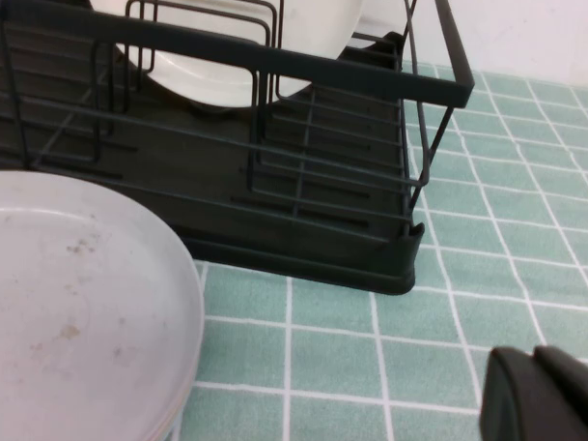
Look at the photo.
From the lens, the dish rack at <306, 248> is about 352 millimetres away.
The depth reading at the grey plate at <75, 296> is 294 millimetres.
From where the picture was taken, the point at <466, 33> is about 580 millimetres away.
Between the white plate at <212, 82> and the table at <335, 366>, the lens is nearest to the table.
